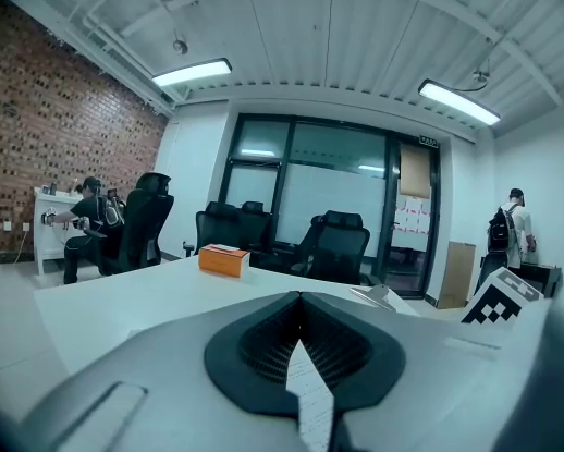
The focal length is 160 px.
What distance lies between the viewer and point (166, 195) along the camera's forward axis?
3.827 ft

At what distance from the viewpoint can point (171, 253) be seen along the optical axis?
234.6 centimetres

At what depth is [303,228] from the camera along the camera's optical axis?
7.630 ft

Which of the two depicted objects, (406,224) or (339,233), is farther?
(406,224)

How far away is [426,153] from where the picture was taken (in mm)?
1933

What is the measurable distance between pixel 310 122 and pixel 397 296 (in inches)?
101.88

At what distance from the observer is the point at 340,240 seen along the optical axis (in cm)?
138.3

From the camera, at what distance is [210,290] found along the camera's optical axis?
400 mm

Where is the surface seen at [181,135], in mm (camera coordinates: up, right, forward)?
(1454, -1695, 2282)

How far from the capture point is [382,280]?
6.934 feet

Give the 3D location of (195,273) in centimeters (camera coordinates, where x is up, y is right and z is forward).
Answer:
(-14.9, -26.7, 47.5)

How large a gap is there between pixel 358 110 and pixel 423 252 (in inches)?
91.74

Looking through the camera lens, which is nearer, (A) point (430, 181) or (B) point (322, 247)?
(B) point (322, 247)

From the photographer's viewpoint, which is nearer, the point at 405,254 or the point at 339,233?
the point at 339,233

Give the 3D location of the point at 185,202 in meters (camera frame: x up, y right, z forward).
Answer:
(0.336, -1.434, 2.262)

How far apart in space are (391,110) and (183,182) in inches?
126.09

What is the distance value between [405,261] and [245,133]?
3252mm

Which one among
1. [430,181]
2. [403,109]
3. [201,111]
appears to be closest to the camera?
[403,109]

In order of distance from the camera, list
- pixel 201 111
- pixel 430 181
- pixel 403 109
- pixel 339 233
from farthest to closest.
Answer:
1. pixel 201 111
2. pixel 430 181
3. pixel 403 109
4. pixel 339 233

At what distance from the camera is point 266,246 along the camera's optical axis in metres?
2.31

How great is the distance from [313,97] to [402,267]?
2800mm

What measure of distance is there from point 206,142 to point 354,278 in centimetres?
260.4

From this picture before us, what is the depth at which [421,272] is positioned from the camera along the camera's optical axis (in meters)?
2.02
